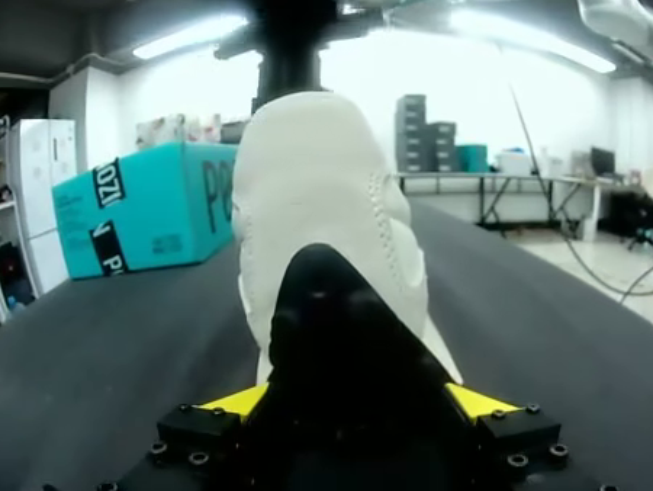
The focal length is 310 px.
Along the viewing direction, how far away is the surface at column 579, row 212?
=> approximately 2974 mm
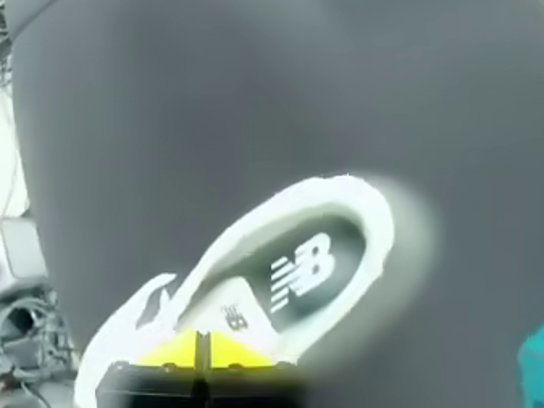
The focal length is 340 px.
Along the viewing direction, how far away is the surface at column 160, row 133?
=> approximately 295 mm
